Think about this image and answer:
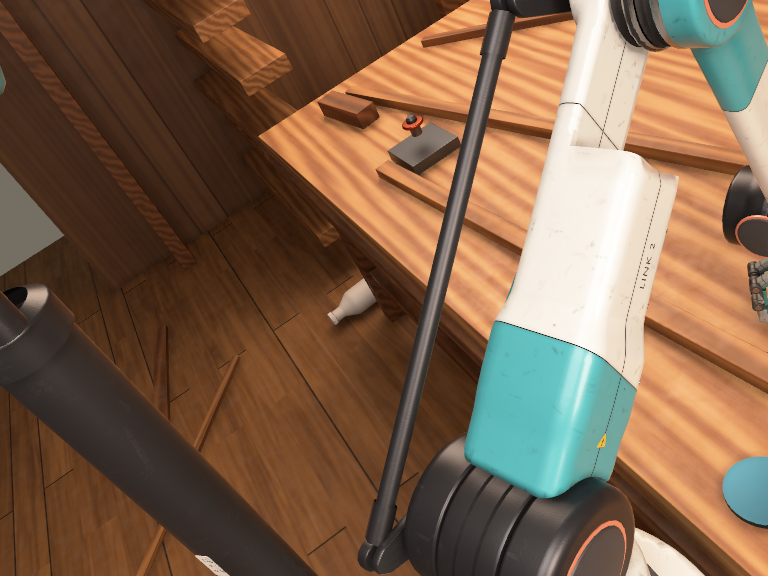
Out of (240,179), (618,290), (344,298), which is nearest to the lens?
(618,290)

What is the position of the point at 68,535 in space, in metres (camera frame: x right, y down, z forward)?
(-1.089, 0.854, 2.434)

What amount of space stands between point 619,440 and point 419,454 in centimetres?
163.4

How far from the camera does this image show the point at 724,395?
0.919m

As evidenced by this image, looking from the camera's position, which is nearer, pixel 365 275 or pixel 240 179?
pixel 365 275

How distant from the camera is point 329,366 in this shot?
2528 mm

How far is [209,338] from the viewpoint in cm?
295.3

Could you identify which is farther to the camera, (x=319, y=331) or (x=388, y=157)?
(x=319, y=331)

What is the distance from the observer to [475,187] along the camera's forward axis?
1.489 meters

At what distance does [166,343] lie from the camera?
3.026 meters

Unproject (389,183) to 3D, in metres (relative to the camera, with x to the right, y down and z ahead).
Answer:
(0.013, -0.243, 1.641)

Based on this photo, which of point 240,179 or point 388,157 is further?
point 240,179

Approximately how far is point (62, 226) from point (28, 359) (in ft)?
10.679

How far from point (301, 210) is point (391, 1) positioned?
1.346 metres

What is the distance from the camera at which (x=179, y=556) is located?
217.2 centimetres

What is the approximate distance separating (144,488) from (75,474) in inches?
98.09

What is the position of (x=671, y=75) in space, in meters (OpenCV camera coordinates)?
(0.611, -0.452, 1.500)

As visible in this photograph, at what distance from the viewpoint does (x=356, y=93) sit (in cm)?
201.7

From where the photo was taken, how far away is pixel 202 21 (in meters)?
2.203

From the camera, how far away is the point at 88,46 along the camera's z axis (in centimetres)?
305.0

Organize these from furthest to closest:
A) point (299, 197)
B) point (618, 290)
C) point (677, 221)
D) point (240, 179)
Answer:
point (240, 179), point (299, 197), point (677, 221), point (618, 290)

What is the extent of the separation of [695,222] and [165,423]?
98.0cm

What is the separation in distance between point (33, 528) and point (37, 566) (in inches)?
7.38
